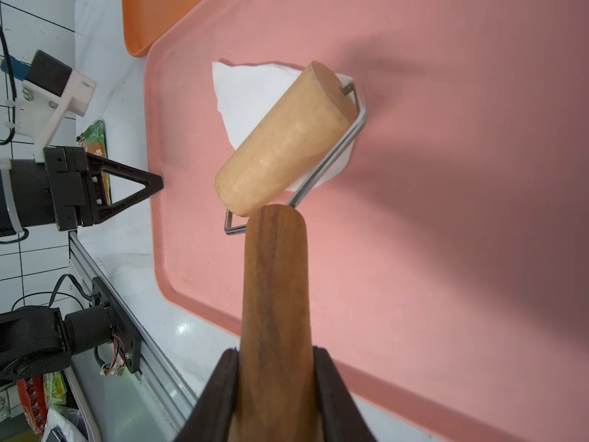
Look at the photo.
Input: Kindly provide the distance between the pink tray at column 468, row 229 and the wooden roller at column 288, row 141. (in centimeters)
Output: That's roughly 10 cm.
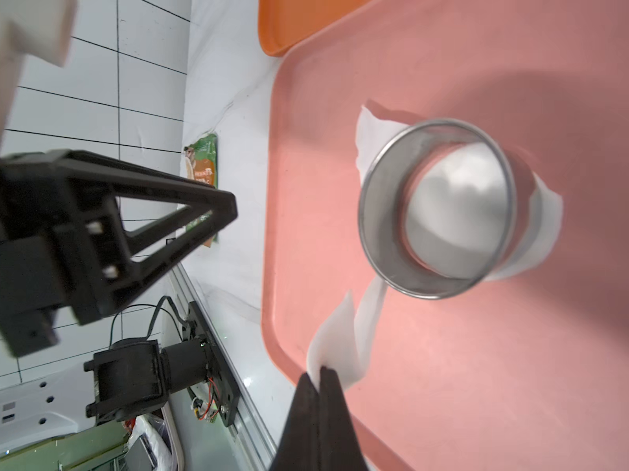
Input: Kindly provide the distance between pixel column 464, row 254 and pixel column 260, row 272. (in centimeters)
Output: That's roughly 22 cm.
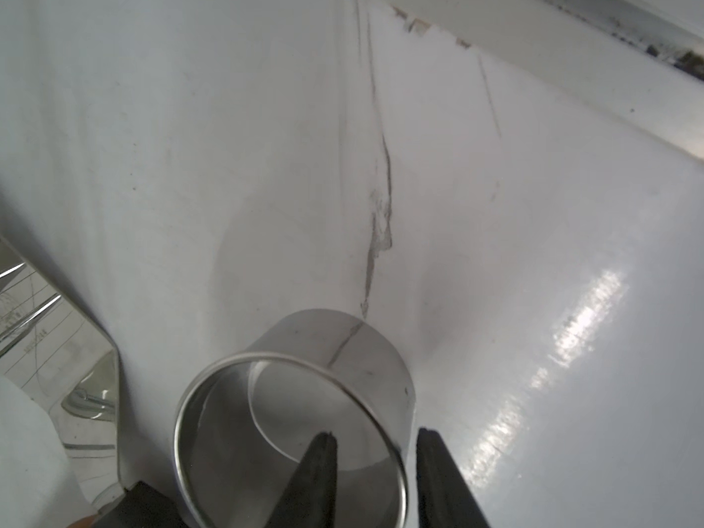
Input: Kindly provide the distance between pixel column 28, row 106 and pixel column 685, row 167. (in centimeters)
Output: That's roughly 22 cm.
